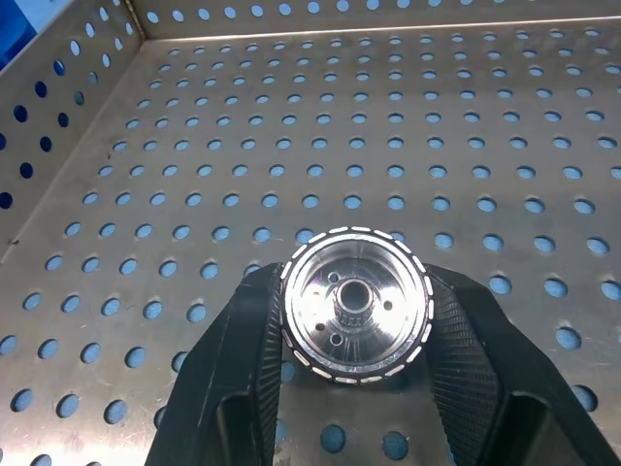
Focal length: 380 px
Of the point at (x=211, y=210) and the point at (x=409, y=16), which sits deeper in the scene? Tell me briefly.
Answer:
The point at (x=409, y=16) sits farther back.
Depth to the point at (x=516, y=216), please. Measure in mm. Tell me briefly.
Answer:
Estimated at 139 millimeters.
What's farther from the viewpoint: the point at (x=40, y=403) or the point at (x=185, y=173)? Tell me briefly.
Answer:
The point at (x=185, y=173) is the more distant one.
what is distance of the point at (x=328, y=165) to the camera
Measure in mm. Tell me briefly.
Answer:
Roughly 162 millimeters from the viewpoint.
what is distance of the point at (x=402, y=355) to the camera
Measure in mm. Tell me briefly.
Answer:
I'd estimate 93 millimeters.
